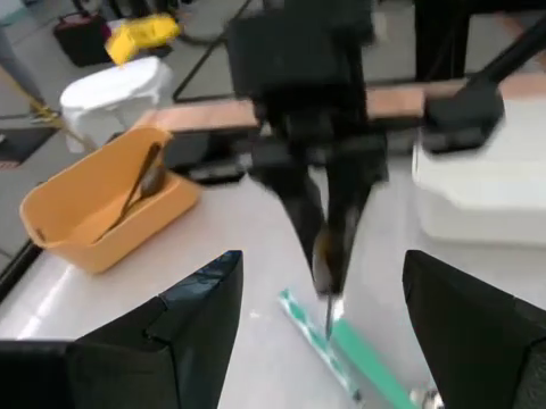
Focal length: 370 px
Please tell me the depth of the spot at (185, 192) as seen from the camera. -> Depth: 48.4cm.
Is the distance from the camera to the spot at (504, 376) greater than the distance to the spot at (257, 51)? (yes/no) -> No.
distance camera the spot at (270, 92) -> Estimated at 15.8cm.
